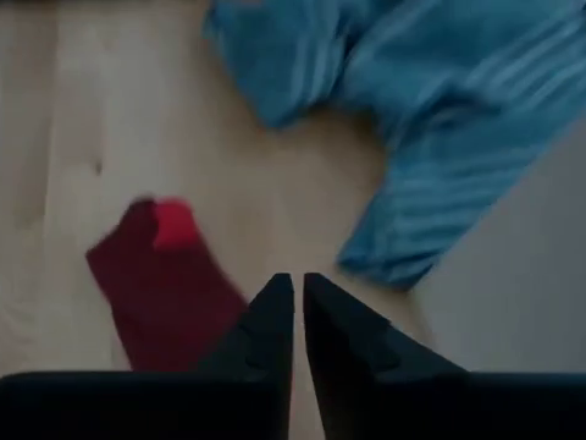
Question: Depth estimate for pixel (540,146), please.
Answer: 0.275 meters

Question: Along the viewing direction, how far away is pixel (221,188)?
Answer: 0.307 meters

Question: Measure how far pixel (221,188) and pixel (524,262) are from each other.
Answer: 0.205 meters

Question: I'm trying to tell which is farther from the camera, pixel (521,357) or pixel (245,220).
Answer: pixel (245,220)

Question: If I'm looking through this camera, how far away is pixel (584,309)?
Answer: 0.163 meters

